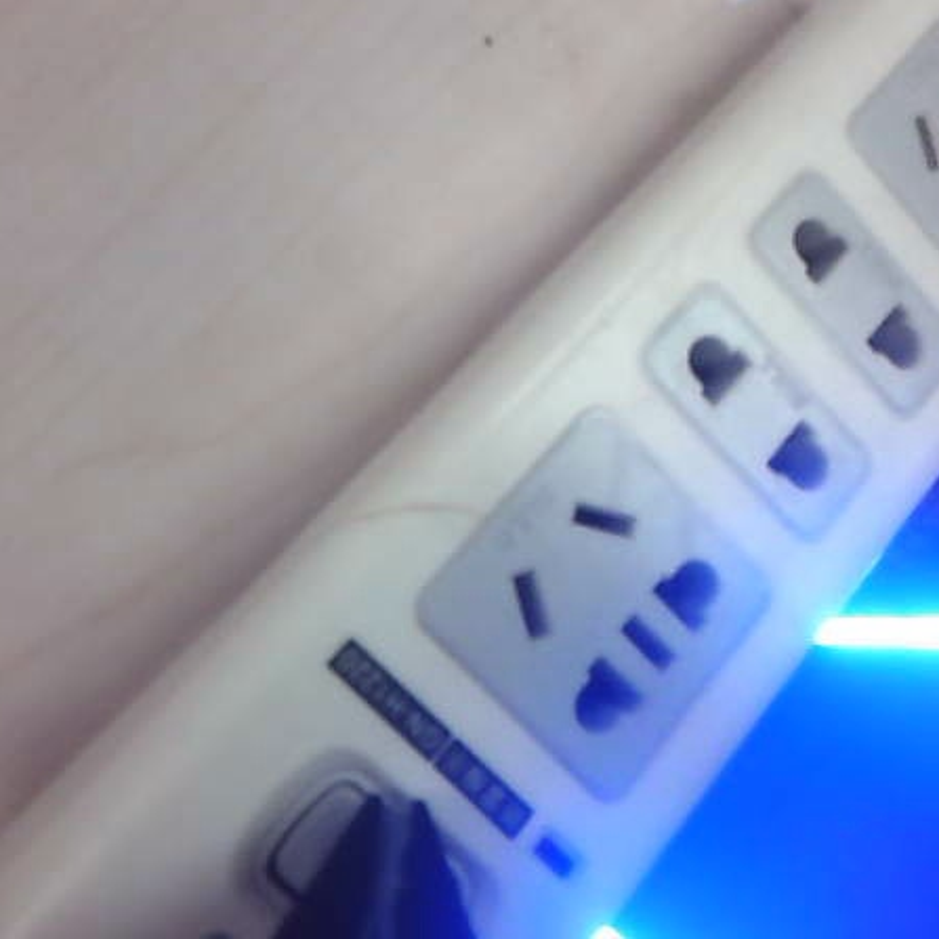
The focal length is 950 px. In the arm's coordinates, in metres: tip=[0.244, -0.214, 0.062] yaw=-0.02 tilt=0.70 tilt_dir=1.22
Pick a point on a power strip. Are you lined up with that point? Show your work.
Power strip: at (540, 618)
Going straight down, the gripper lands at: (379, 800)
Gap right in the image ≈ 0.018 m
Gap up in the image ≈ 0.019 m
Image right, in the arm's axes = (cos(yaw), sin(yaw)) = (cos(-0.02), sin(-0.02)) = (1.000, -0.020)
Image up, in the arm's axes = (-sin(yaw), cos(yaw)) = (0.020, 1.000)
Move = gap right × image right + gap up × image up = 0.018 × (1.000, -0.020) + 0.019 × (0.020, 1.000) = (0.018, 0.019) m
New position = tip + move = (0.244, -0.214) + (0.018, 0.019) = (0.262, -0.195) m
Distance to move = √(0.018² + 0.019²) = 0.026 m
Lined up (within 0.02 m)? 0.026 ≥ 0.02, so no
